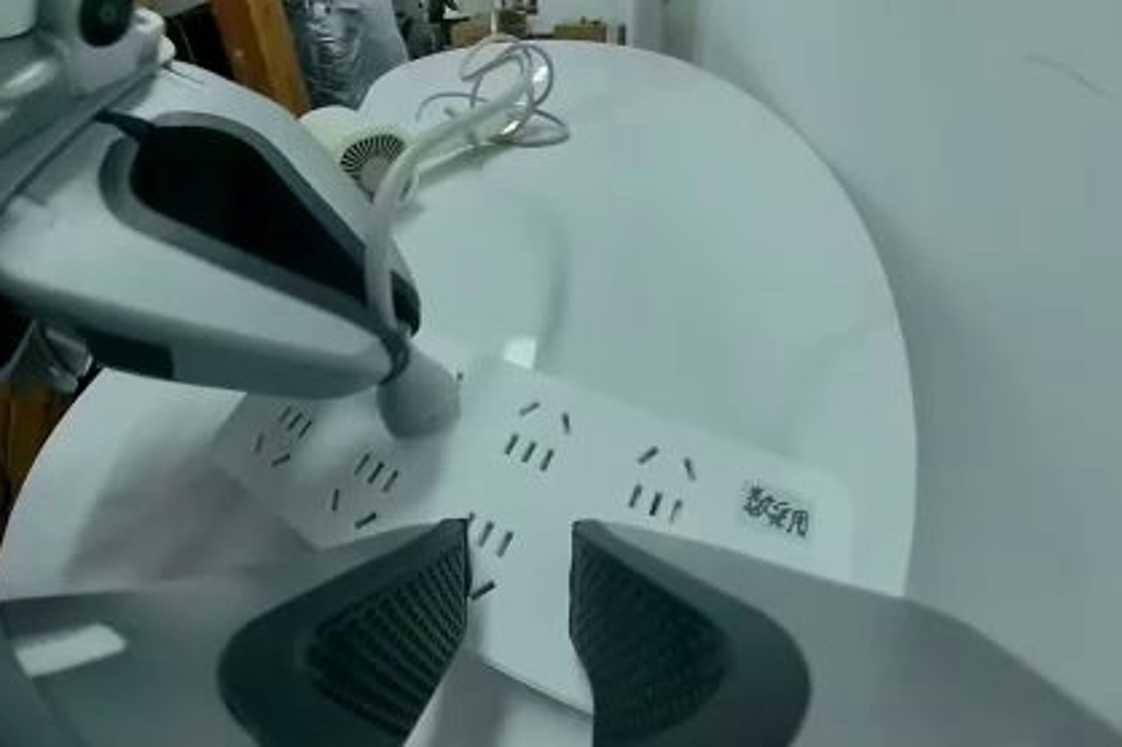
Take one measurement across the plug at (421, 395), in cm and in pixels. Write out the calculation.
Actual size ≈ 2.9 cm
Endpoints: (393, 430), (446, 366)
Apparent size = √((446 - 393)² + (430 - 366)²) = 83 px
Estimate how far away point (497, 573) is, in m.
0.114
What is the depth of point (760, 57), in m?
0.469
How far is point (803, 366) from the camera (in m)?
0.180
